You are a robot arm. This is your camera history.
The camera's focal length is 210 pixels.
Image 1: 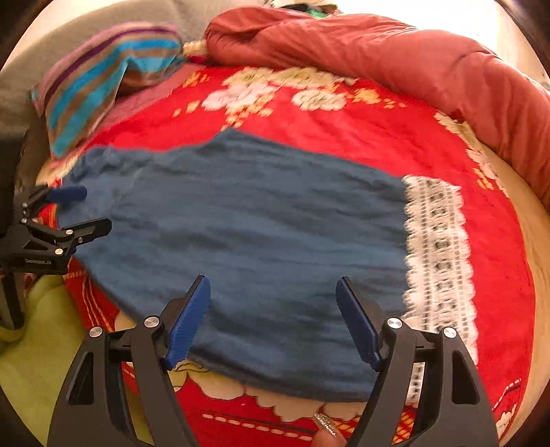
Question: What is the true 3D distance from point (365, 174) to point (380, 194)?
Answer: 1.1 inches

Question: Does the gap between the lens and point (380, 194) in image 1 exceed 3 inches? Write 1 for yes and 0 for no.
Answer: 1

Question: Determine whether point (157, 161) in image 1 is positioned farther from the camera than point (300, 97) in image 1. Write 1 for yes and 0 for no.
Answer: 0

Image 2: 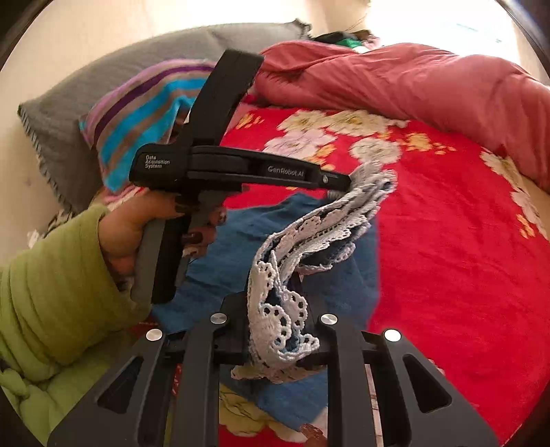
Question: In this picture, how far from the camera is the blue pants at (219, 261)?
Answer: 9.6 inches

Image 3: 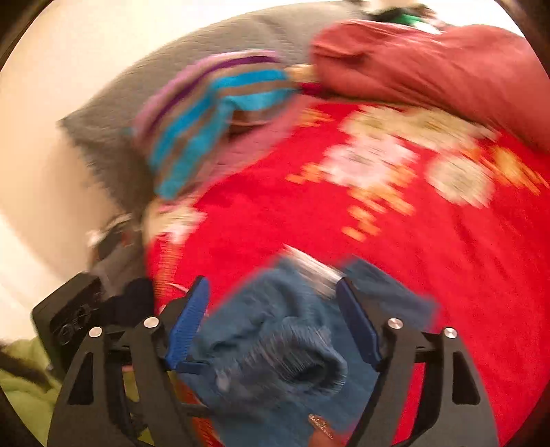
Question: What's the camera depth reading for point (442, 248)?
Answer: 7.2 inches

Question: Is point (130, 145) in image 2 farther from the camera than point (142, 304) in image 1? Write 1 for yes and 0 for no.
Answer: 1

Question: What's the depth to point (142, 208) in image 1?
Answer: 7.4 inches

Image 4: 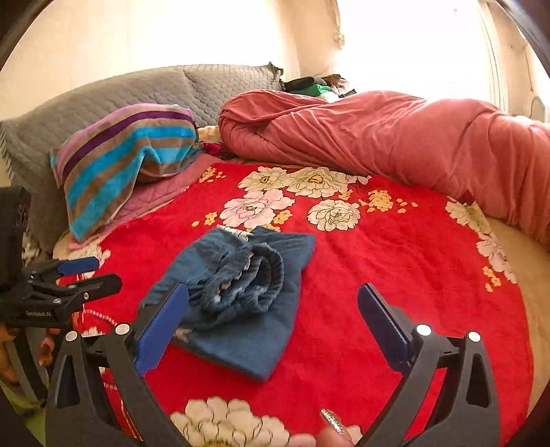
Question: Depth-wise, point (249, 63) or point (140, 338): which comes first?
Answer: Point (140, 338)

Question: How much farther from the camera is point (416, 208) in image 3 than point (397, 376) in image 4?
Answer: 3.4 inches

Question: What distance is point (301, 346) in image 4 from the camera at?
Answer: 8.0 inches

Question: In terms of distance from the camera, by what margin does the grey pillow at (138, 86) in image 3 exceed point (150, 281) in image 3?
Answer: 7.6 inches

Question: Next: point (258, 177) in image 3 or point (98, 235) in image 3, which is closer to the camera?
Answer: Point (258, 177) in image 3

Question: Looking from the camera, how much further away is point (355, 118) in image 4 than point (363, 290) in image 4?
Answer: 17.8 inches

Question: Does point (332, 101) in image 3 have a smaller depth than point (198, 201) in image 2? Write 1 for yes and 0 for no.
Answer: 0

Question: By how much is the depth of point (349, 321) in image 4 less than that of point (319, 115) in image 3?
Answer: 12.8 inches

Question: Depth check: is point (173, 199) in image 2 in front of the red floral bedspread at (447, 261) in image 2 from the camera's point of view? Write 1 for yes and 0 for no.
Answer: 1

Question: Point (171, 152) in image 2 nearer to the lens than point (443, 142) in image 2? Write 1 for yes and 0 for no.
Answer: 1

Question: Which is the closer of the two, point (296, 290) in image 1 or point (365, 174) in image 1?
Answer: Point (296, 290) in image 1

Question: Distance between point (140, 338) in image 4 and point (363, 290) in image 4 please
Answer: 4.3 inches

